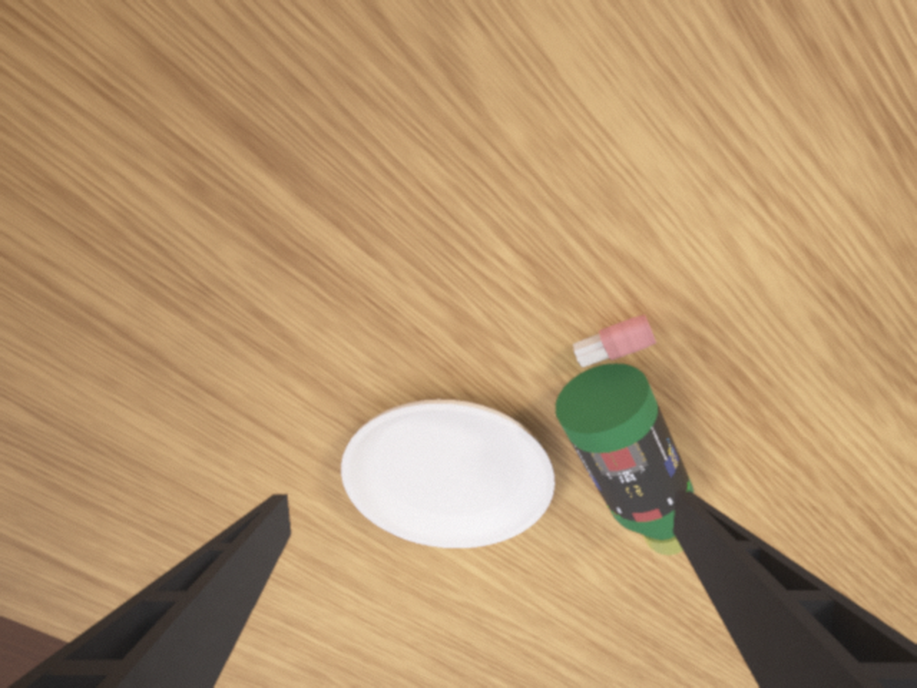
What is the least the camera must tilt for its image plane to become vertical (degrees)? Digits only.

55

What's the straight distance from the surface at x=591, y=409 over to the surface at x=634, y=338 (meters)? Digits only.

0.041

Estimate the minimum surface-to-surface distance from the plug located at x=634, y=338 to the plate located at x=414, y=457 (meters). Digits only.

0.050

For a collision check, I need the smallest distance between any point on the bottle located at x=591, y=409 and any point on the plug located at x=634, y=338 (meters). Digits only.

0.007

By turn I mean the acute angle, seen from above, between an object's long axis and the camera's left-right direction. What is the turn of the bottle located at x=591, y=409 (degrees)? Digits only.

62

